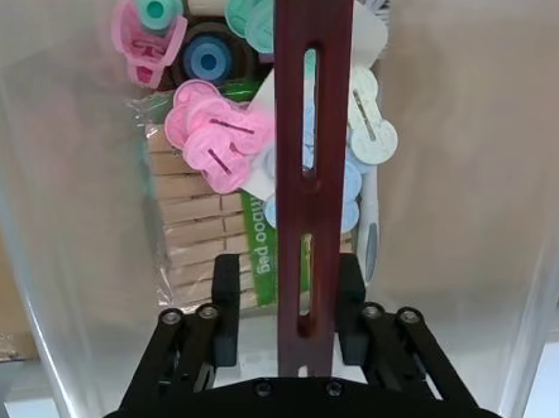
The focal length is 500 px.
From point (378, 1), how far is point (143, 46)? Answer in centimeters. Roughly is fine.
Approx. 13 centimeters.
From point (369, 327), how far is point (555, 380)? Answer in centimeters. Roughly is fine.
Approx. 32 centimeters.
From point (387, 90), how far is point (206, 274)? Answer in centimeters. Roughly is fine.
Approx. 16 centimeters.
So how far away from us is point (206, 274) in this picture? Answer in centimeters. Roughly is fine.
Approx. 31 centimeters.
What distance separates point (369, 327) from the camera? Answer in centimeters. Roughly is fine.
Approx. 15 centimeters.
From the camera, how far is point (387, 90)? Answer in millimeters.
Approx. 306 millimeters.
